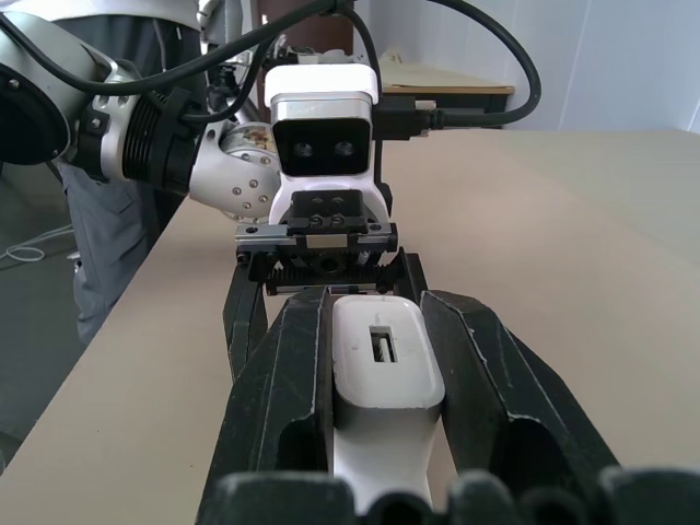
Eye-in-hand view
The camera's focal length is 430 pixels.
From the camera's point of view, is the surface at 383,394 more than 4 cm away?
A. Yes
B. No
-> A
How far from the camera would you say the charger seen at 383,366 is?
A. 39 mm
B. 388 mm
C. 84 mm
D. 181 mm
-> C
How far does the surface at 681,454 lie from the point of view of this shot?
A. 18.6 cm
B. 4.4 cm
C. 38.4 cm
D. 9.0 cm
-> A
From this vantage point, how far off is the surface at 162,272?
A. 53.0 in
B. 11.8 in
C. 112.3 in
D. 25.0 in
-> B
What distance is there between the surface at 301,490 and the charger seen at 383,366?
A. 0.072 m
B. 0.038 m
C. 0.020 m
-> B
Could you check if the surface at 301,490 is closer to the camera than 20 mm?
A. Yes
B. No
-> B
